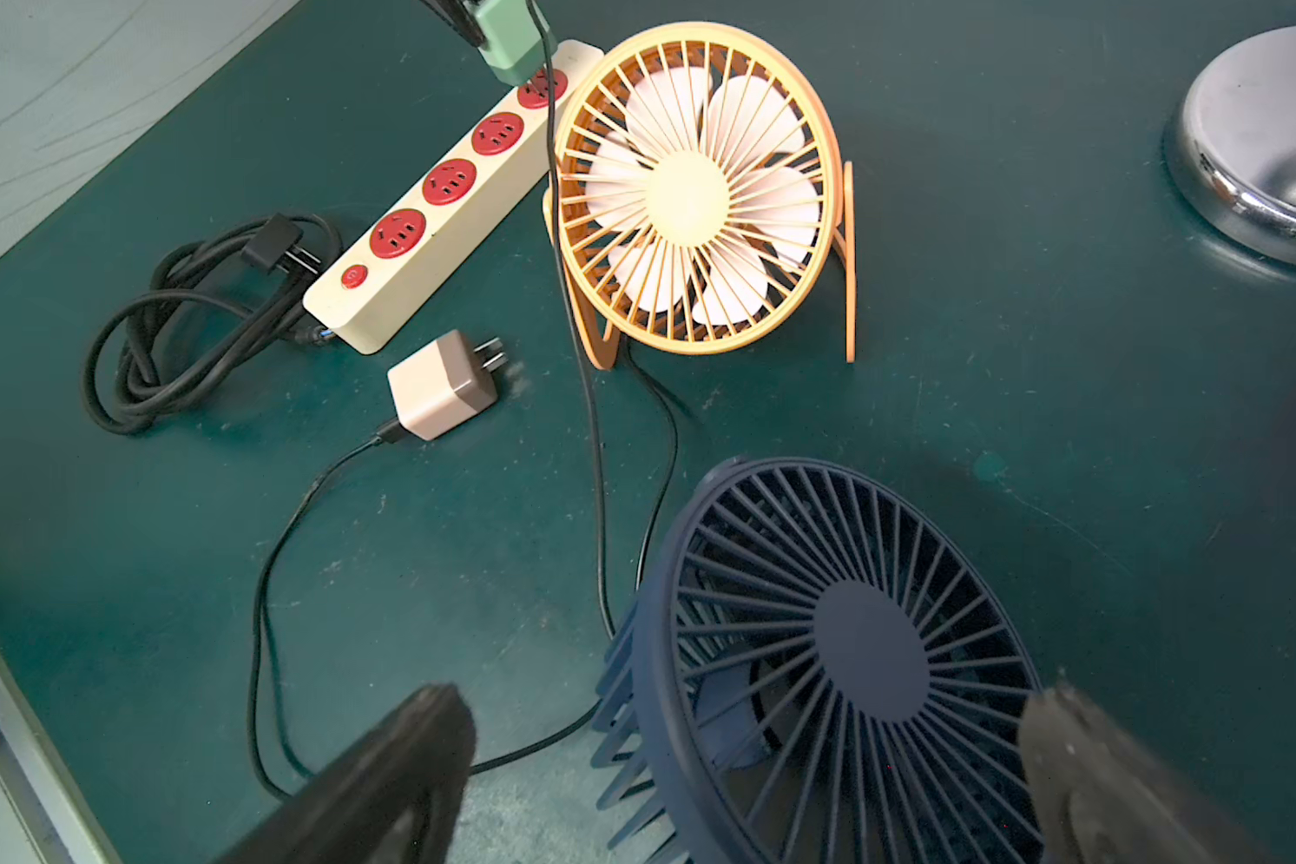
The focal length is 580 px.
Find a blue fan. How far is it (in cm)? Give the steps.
Pixel: (838, 674)
Edge pixels: (598, 691), (1035, 691)
Size in pixels = 1035 - 598 = 437 px
True size ≈ 13.0 cm
Depth = focal length × true size / size in pixels = 580 × 13.0 / 437 = 17.3 cm
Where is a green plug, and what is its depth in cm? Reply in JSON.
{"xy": [510, 29], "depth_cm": 35.8}
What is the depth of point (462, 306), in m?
0.378
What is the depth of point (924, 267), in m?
0.335
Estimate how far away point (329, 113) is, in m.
0.506
